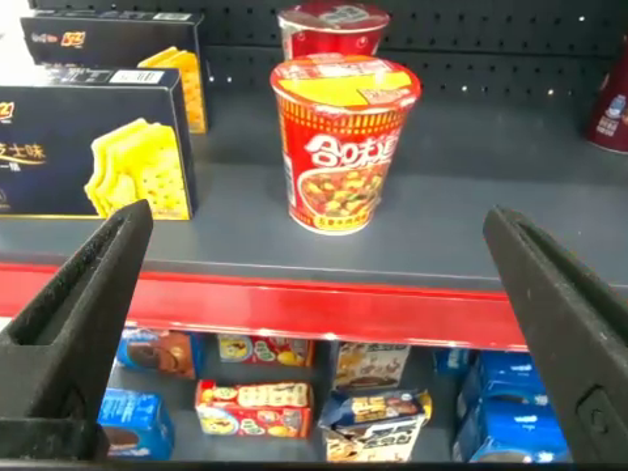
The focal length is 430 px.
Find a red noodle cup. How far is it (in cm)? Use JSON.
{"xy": [346, 96], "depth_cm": 24.1}
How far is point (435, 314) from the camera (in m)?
0.273
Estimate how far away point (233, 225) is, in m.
0.307
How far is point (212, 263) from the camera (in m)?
0.279
